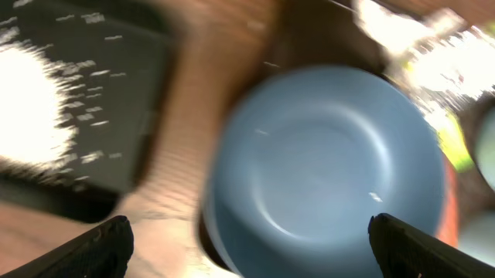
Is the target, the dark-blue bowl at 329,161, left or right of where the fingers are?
To reach the dark-blue bowl at 329,161, the hand has to go right.

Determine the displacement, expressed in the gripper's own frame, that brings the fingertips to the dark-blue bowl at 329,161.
The TCP reaches the dark-blue bowl at 329,161 after a tool-frame translation of 8.0 centimeters to the right, 5.7 centimeters down and 14.5 centimeters forward.

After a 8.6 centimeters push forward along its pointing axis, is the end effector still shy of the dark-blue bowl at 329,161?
Yep.

